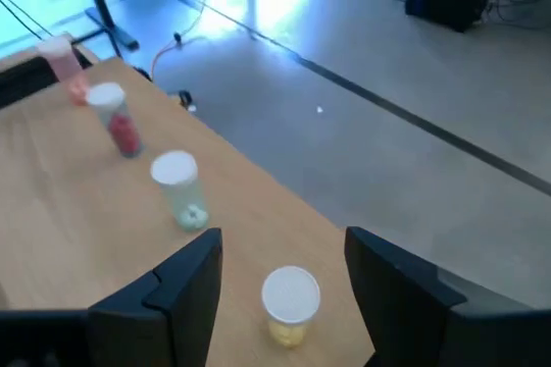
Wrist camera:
Which way does the pink bottle at (54, 49) slide in the picture if it's pulled toward the white cap at (290, 286), left or right? Answer: right
If a lamp at the camera lit two equally pale objects, which would get more light, the white cap at (290, 286) or the pink bottle at (54, 49)? Answer: the white cap
Tracing a straight line with your finger from the pink bottle at (54, 49) toward the white cap at (290, 286), do you move right or left? Answer: right
